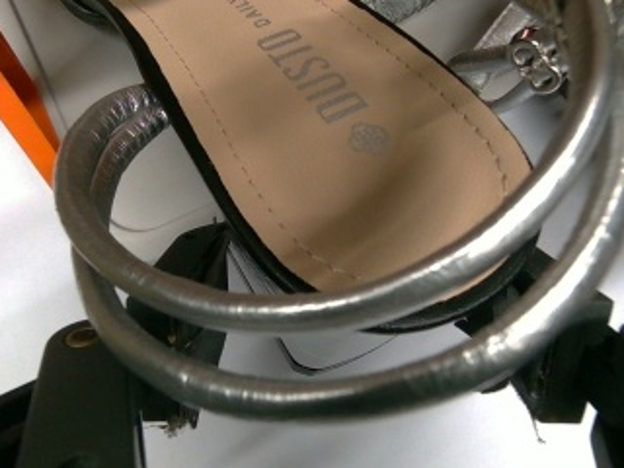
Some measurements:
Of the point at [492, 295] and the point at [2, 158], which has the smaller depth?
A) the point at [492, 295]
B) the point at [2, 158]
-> A)
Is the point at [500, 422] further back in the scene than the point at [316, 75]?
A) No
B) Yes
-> B)
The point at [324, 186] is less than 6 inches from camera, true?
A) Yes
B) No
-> A)
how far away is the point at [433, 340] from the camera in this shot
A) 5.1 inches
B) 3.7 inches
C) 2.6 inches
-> A)
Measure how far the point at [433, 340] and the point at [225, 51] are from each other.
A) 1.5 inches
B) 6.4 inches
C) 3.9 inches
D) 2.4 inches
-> C)
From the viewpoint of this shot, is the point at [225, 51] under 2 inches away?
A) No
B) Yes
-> A)
